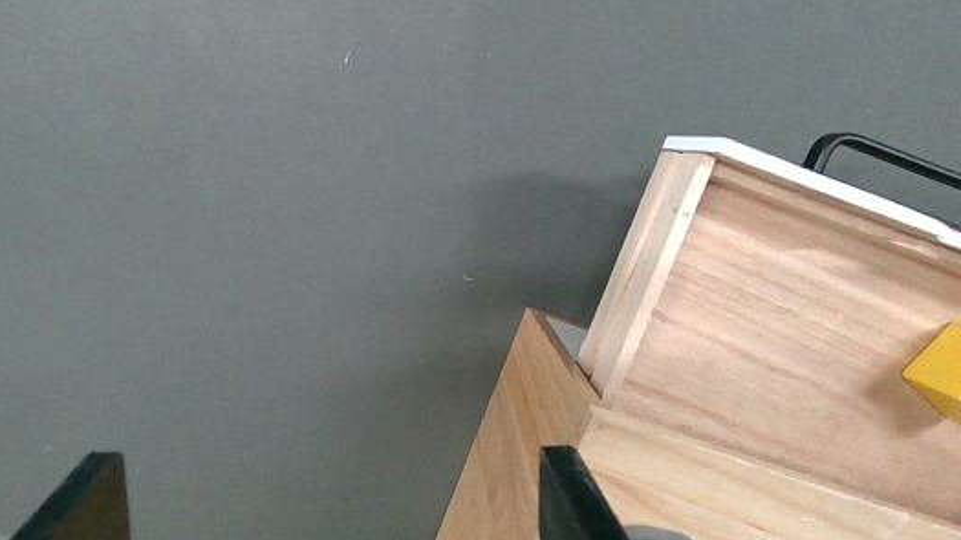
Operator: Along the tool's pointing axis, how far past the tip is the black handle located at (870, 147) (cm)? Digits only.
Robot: 28.5
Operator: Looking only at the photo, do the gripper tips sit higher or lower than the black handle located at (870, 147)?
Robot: lower
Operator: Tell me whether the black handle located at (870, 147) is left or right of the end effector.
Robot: right
